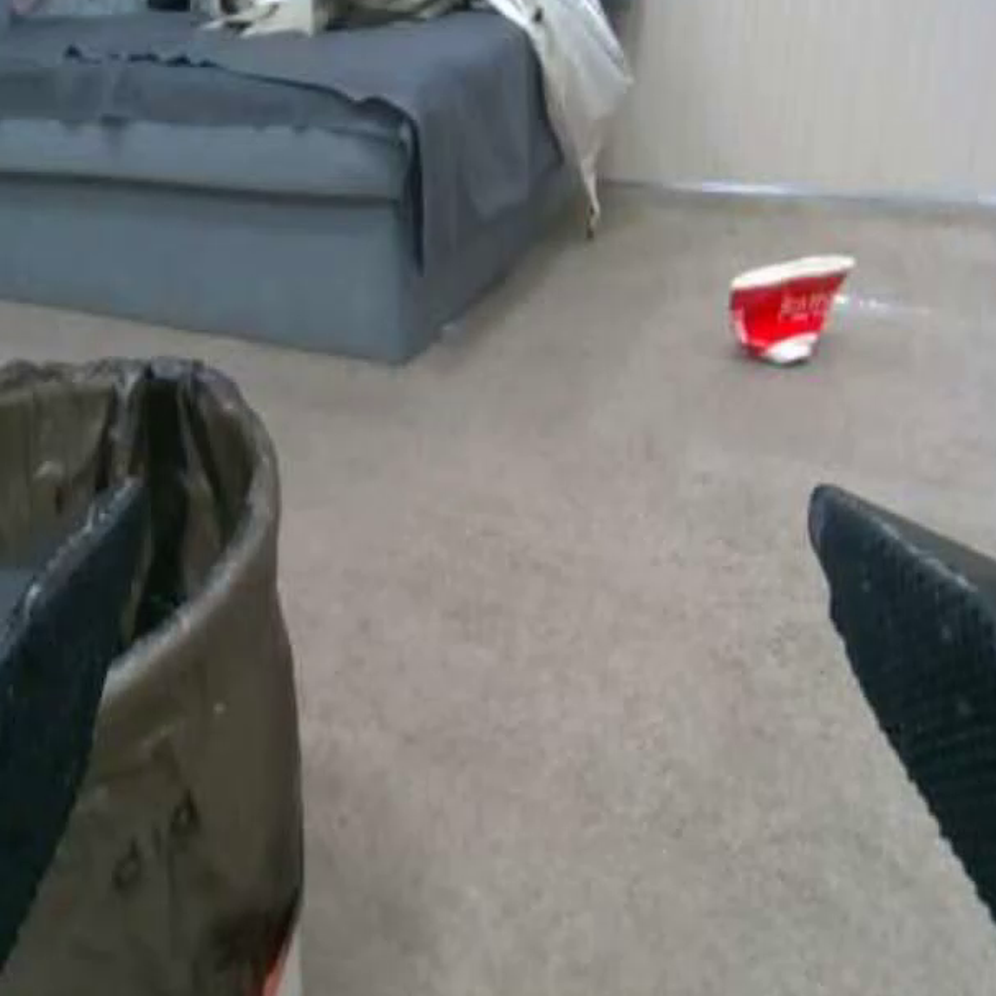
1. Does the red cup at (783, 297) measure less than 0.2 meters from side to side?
Yes.
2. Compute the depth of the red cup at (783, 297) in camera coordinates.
The range from the camera to the red cup at (783, 297) is 0.931 meters.
